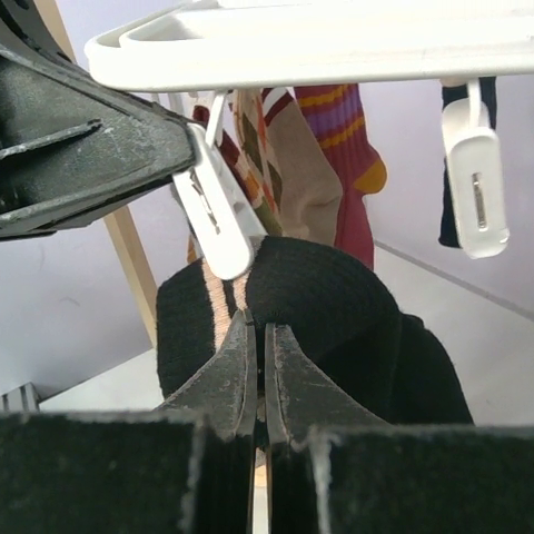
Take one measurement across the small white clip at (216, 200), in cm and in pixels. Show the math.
Actual size ≈ 4.9 cm
Edge pixels: (195, 125), (239, 276)
Apparent size = √((239 - 195)² + (276 - 125)²) = 157 px
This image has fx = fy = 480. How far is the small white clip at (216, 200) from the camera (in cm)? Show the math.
Distance from the camera = focal length · actual size / apparent size = 480 · 4.9 / 157 = 15.0 cm
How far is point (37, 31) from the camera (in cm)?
16.9
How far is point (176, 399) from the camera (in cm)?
8.4
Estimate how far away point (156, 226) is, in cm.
84.6
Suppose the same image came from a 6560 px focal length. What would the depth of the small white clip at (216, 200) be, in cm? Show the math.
Distance from the camera = focal length · actual size / apparent size = 6560 · 4.9 / 157 = 204.7 cm
